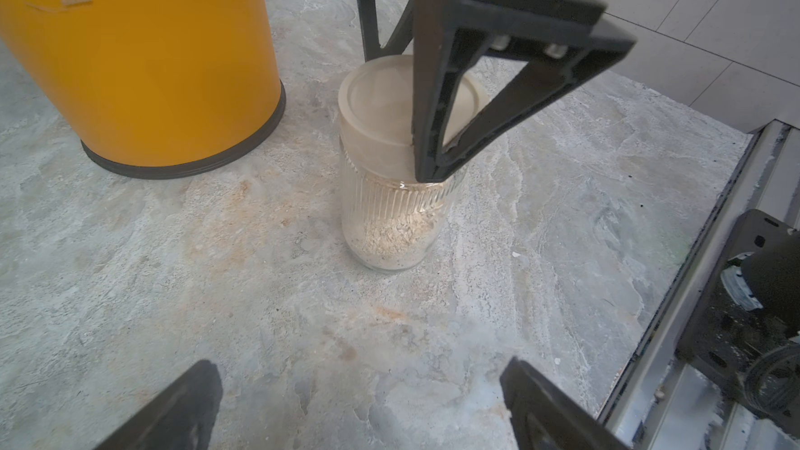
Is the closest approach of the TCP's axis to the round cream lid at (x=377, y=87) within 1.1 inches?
No.
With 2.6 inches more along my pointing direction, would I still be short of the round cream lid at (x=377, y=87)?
Yes.
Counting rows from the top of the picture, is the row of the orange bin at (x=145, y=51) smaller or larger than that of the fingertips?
The row number is smaller for the orange bin at (x=145, y=51).
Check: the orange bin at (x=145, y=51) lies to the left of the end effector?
Yes.
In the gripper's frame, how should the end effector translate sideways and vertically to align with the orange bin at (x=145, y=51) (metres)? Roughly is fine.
Move 0.16 metres to the left and 0.08 metres up.
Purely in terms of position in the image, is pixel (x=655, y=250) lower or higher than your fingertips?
In the image, pixel (x=655, y=250) appears higher than the fingertips.
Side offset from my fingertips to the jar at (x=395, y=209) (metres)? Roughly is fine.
Approximately 0.02 metres to the right.
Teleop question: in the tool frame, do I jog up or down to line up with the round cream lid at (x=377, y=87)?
It's up in the gripper's frame.
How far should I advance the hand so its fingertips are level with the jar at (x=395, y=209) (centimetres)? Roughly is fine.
9 centimetres.
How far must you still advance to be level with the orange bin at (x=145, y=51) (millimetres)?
That'd be 184 millimetres.
